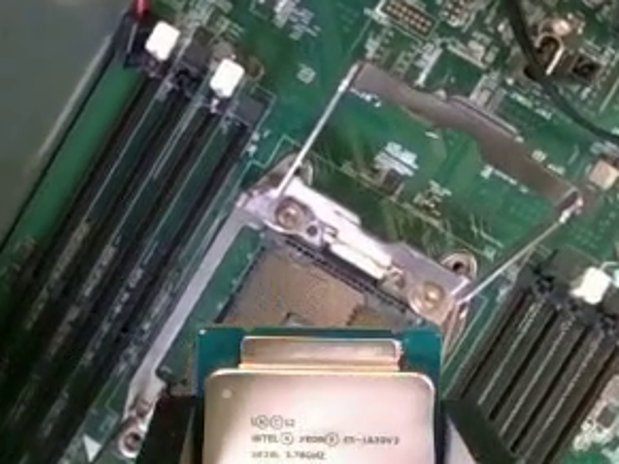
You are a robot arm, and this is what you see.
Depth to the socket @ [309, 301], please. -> 10 in.
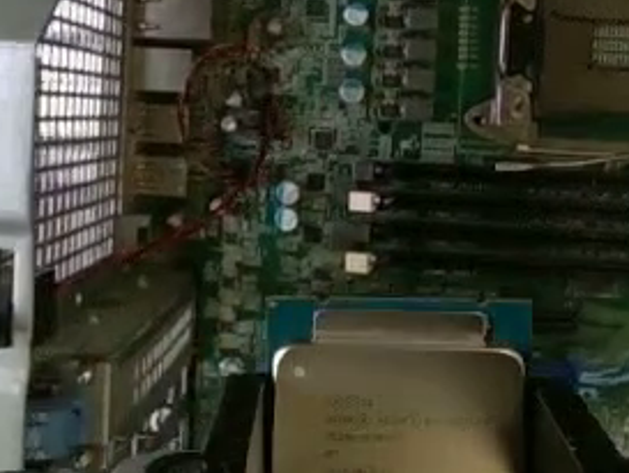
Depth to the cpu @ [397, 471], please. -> 5 in.
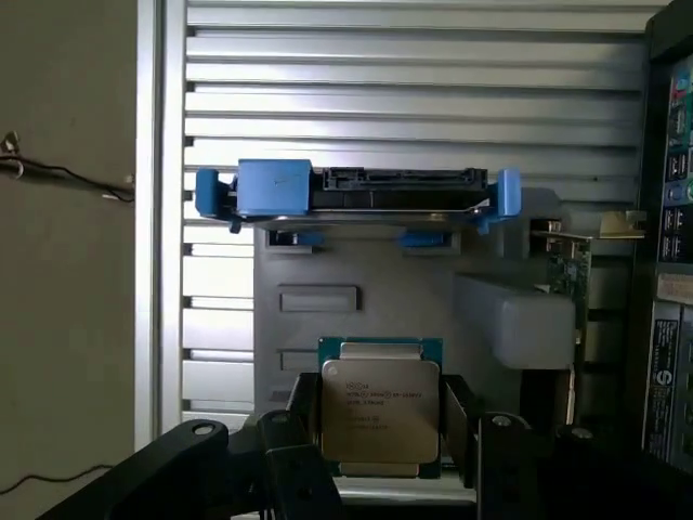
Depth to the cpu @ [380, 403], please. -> 5 in.
